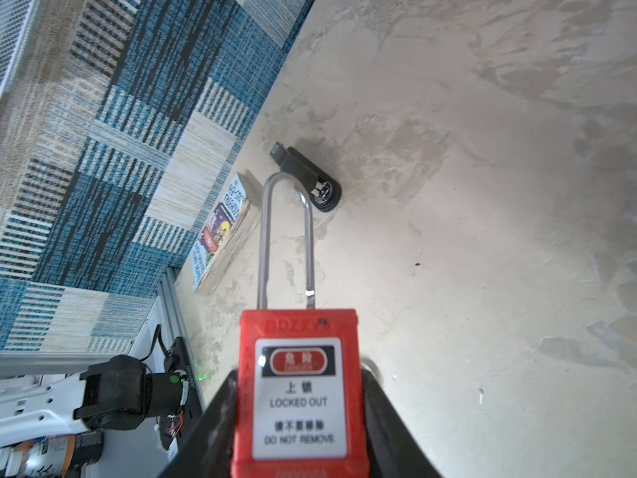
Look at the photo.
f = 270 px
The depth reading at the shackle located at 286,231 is 40.3 centimeters.
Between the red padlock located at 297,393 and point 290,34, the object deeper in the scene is point 290,34.
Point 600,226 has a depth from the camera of 19.1 centimeters.
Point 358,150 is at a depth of 34.9 centimeters.
